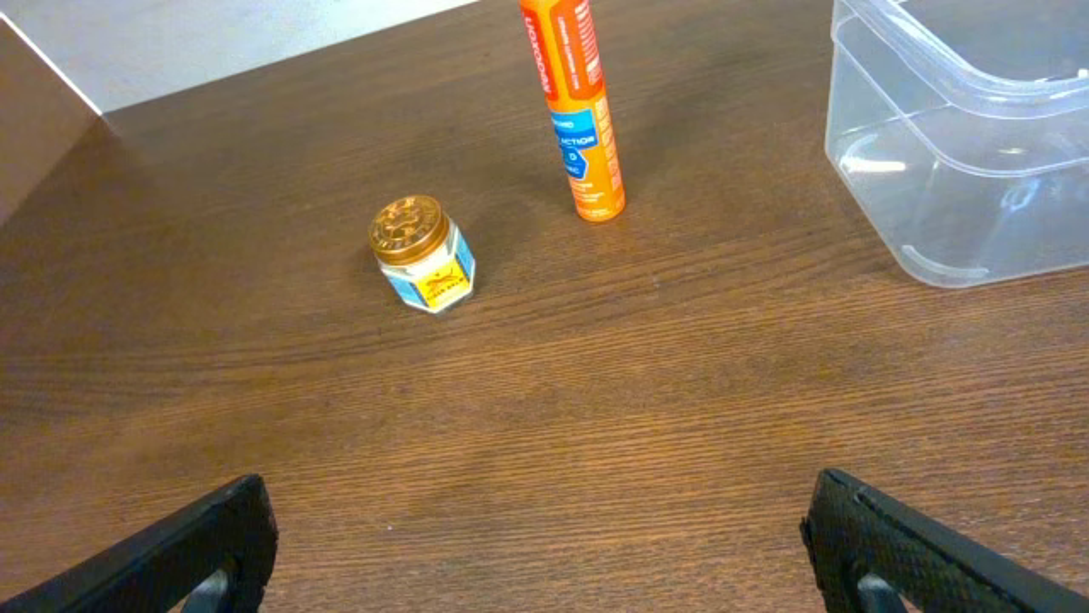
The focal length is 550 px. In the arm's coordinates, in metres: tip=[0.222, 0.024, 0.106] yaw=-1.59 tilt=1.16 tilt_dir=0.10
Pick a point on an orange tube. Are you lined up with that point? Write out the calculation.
Orange tube: pixel (572, 118)
Spot straight below the gripper: below the image
Gap right in the image ~ -0.002 m
Gap up in the image ~ 0.197 m
Image right, in the arm's axes = (cos(yaw), sin(yaw)) = (cos(-1.59), sin(-1.59)) = (-0.019, -1.000)
Image up, in the arm's axes = (-sin(yaw), cos(yaw)) = (1.000, -0.019)
Move = gap right * image right + gap up * image up = -0.002 * (-0.019, -1.000) + 0.197 * (1.000, -0.019) = (0.197, -0.002) m
Goal = tip + move = (0.222, 0.024) + (0.197, -0.002) = (0.419, 0.022) m
Length of the move = sqrt(0.197**2 + (-0.002)**2) = 0.197 m
Lined up (within 0.02 m)? 0.197 >= 0.02, so no
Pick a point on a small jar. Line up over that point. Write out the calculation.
Small jar: pixel (417, 240)
Spot straight below the gripper: below the image
Gap right in the image ~ -0.082 m
Gap up in the image ~ 0.155 m
Image right, in the arm's axes = (cos(yaw), sin(yaw)) = (cos(-1.59), sin(-1.59)) = (-0.019, -1.000)
Image up, in the arm's axes = (-sin(yaw), cos(yaw)) = (1.000, -0.019)
Move = gap right * image right + gap up * image up = -0.082 * (-0.019, -1.000) + 0.155 * (1.000, -0.019) = (0.157, 0.079) m
Goal = tip + move = (0.222, 0.024) + (0.157, 0.079) = (0.379, 0.103) m
Length of the move = sqrt(0.157**2 + 0.079**2) = 0.176 m
Lined up to begin with (within 0.02 m)? 0.176 >= 0.02, so no
